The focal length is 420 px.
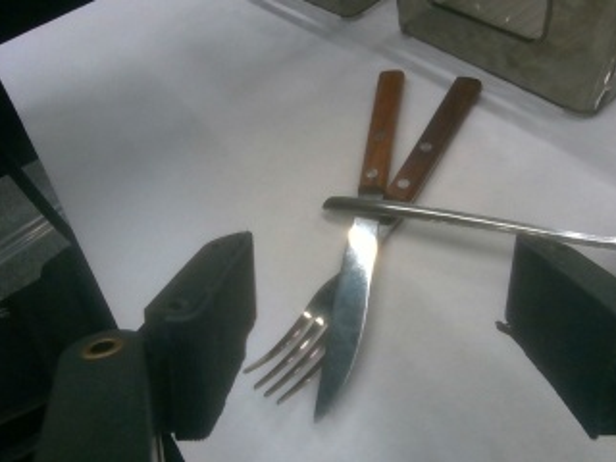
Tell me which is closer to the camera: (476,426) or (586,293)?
(586,293)

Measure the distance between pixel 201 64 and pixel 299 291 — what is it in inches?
8.86

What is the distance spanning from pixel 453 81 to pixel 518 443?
0.660ft

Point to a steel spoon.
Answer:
(553, 231)

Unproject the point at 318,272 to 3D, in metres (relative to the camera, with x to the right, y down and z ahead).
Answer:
(0.005, 0.019, 0.197)

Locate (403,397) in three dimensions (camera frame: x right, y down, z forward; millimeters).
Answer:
(36, 63, 156)

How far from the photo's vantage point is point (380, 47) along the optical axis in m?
0.290

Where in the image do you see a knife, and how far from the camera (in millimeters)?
(351, 289), 178 millimeters

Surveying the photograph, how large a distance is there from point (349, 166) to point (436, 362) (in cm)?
11.6

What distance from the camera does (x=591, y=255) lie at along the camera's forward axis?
0.166 metres

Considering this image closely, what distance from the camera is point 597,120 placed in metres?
0.206

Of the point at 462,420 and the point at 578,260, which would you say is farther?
the point at 462,420

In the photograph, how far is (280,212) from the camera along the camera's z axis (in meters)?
0.225

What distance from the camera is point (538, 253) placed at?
0.277ft

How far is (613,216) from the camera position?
174 millimetres

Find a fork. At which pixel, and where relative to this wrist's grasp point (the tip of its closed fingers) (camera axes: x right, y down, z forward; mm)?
[297, 351], offset (-23, 43, 63)

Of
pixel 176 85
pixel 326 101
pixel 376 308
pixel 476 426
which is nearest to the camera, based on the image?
pixel 476 426

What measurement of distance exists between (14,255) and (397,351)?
139.7 centimetres

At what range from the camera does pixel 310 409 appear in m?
0.163

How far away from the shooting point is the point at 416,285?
0.180 metres
